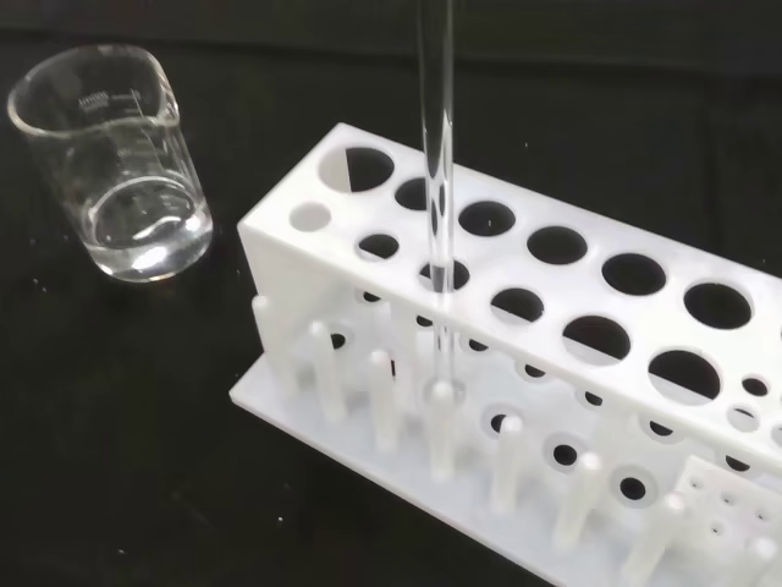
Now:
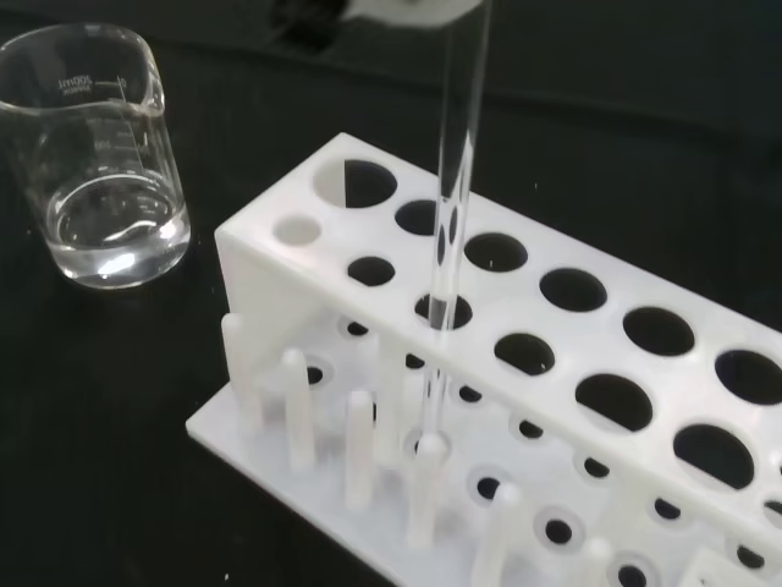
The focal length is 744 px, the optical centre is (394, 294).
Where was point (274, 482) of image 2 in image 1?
[313, 437]
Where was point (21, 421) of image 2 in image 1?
[85, 406]
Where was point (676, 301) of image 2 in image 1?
[649, 246]
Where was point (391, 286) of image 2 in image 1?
[396, 258]
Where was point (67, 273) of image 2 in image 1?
[106, 270]
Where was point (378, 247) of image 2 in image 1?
[382, 225]
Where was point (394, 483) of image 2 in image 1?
[416, 427]
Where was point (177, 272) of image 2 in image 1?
[205, 260]
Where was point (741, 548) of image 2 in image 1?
[727, 457]
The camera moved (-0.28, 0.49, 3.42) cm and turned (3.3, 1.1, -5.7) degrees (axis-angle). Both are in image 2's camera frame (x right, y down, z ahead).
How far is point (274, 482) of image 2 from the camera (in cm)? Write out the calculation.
Match in image 1: (313, 437)
Lens distortion: small
Without the rotation = (313, 437) rotated by (-3.3, -1.1, 5.7) degrees = (281, 473)
Parallax in y = 473 - 482 = -9 px, too small to triangulate
Depth by eye ≈ 28.1 cm
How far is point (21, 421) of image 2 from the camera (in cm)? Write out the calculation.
Match in image 1: (85, 406)
Lens distortion: small
Without the rotation = (85, 406) rotated by (-3.3, -1.1, 5.7) degrees = (53, 419)
Parallax in x = 53 - 21 = 32 px
Pixels from centre = 53 - 394 = -341 px
Depth = (focal length · move right - pixels from centre · move ahead) / parallax = (744 · (-0.28) - (-341) · 3.42) / 32 = (-208.32 - (-1166.22)) / 32 = 957.9 / 32 = 29.9 cm
